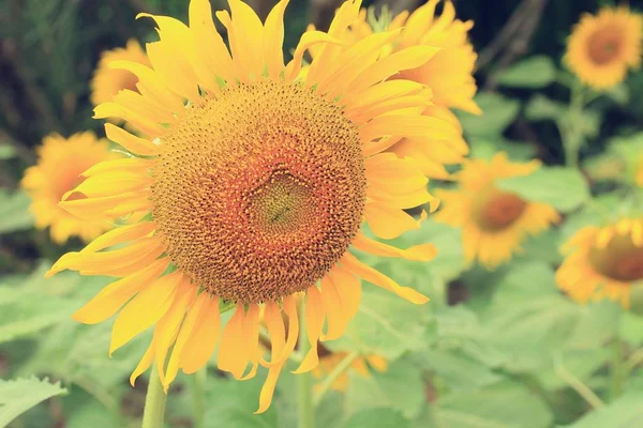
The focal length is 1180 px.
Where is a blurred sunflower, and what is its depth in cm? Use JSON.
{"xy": [492, 210], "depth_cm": 169.6}
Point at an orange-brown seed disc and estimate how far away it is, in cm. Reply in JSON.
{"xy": [259, 189], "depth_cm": 84.3}
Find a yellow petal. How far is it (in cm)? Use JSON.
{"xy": [119, 293], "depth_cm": 84.2}
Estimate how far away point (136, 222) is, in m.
0.855
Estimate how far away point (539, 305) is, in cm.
154.8
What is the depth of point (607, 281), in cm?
140.2
